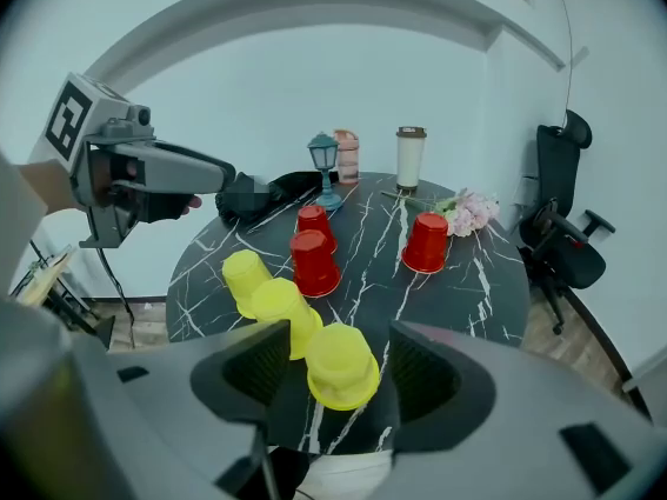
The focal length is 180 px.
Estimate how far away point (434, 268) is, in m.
0.260
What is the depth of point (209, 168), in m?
0.117
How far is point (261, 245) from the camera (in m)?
0.362
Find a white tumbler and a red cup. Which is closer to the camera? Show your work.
White tumbler: at (412, 137), depth ~ 43.3 cm
Red cup: at (318, 275), depth ~ 23.6 cm
Depths: 23.6 < 43.3
Closer to the camera: red cup
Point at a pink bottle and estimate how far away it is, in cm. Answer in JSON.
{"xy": [348, 141], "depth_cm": 53.4}
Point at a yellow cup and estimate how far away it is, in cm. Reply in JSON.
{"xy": [341, 362], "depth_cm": 11.2}
